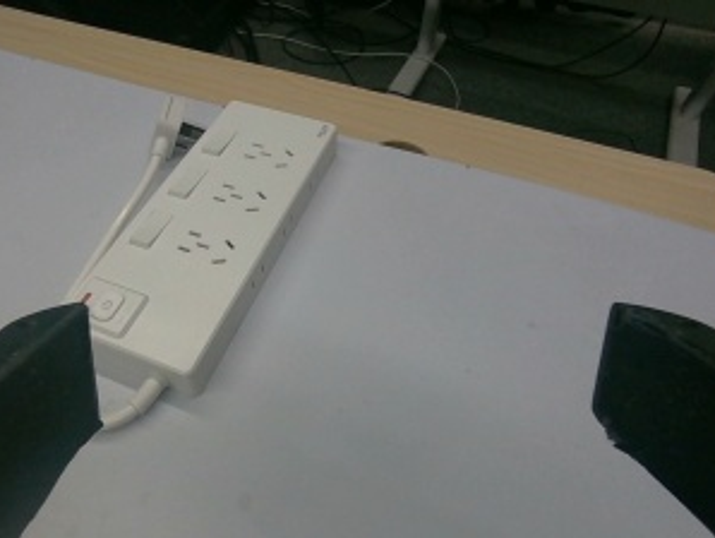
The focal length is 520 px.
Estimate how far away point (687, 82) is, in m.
1.512
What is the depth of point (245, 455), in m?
0.256
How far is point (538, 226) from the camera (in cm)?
34.2
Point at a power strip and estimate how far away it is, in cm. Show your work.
Pixel: (219, 226)
Edges: (141, 207), (265, 276)
Size in pixels = sqrt((265 - 141)^2 + (276 - 207)^2) = 142 px
Real size ≈ 9.1 cm
Depth = focal length * real size / size in pixels = 520 * 9.1 / 142 = 33.3 cm
